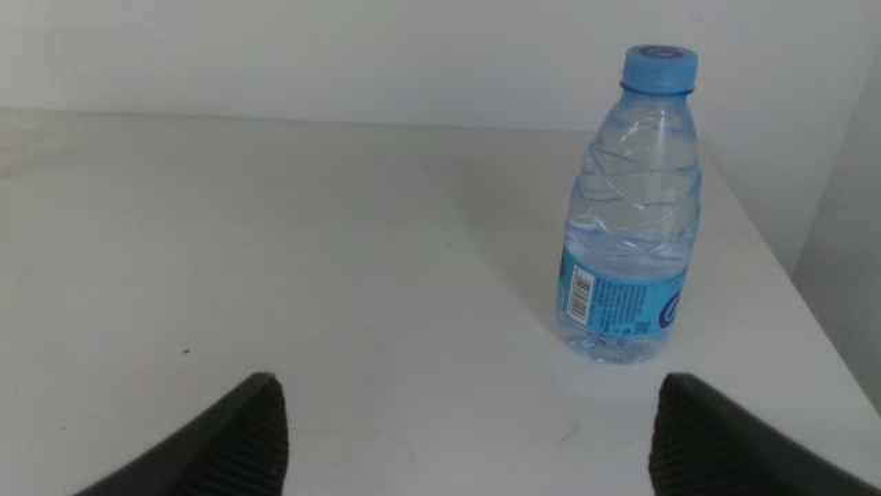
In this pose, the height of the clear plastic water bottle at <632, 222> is 0.165 m.
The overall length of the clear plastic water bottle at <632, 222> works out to 0.162 m.
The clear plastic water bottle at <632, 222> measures 0.062 m across.
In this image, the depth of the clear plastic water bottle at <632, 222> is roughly 0.299 m.
